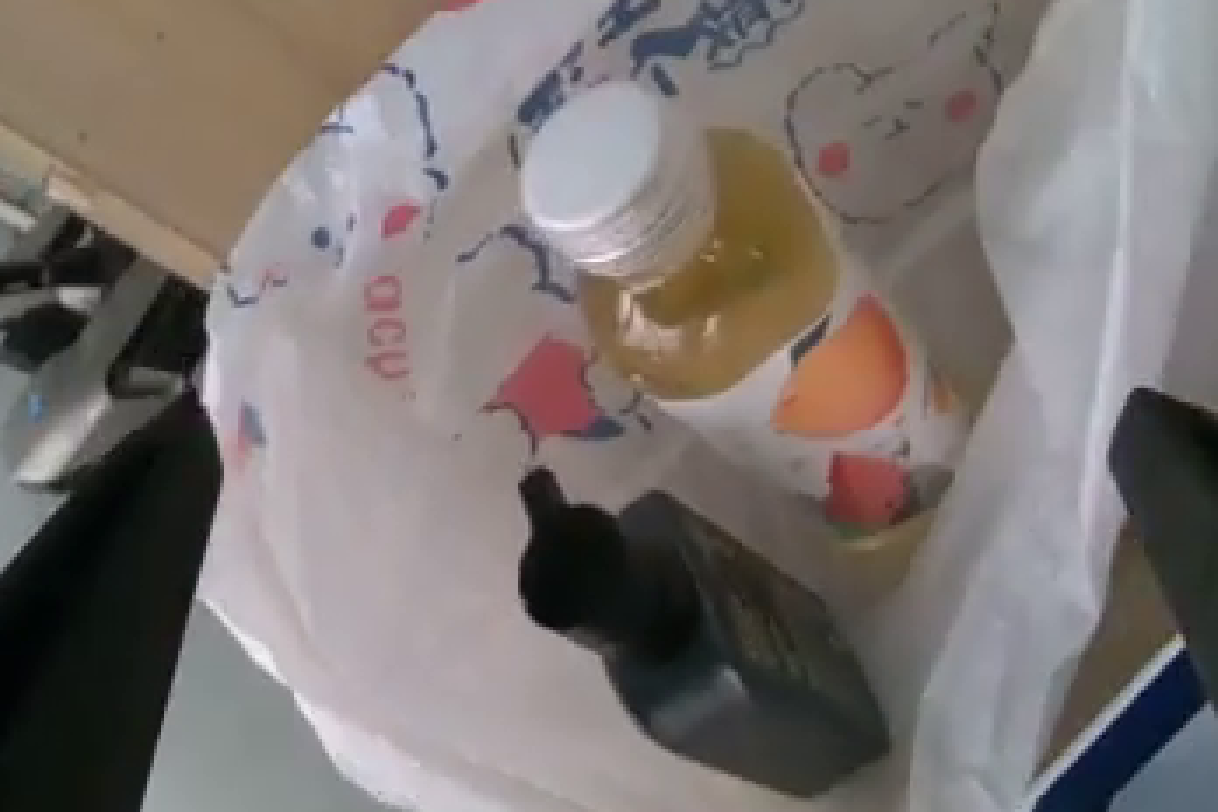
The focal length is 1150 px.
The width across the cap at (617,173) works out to 44 mm.
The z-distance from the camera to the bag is 253 mm.
